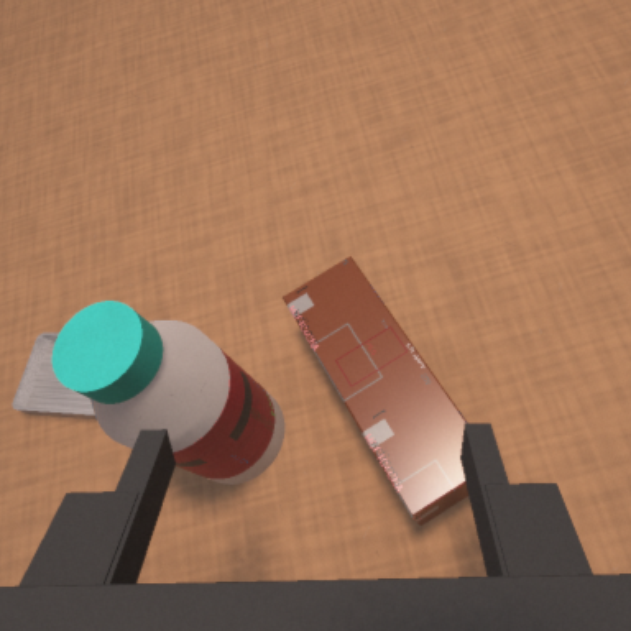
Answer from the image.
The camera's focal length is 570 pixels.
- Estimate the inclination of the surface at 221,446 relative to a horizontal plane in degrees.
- 90°
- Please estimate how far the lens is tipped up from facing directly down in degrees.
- 30°
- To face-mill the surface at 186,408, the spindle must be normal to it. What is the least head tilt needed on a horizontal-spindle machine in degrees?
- 26°
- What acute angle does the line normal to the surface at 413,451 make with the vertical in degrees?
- 0°
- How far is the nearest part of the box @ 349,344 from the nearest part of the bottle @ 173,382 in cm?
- 2.9 cm
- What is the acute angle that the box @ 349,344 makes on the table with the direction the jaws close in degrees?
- 61°
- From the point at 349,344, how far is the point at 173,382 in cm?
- 8.1 cm
